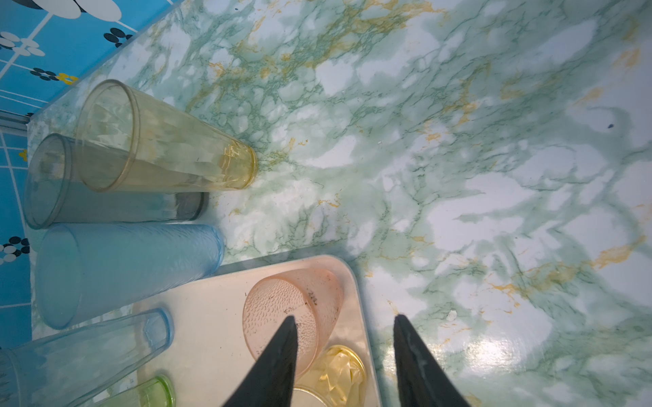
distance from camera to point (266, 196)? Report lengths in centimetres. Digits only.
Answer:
29.3
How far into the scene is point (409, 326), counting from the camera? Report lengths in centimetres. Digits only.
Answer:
9.0
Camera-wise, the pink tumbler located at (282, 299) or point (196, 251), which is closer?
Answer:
pink tumbler located at (282, 299)
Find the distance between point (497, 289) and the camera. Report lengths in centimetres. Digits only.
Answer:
19.9
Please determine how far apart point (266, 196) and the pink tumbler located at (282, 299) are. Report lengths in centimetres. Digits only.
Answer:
14.7
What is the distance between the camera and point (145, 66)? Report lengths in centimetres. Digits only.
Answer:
39.6
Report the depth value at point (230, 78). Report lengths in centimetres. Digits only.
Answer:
32.4
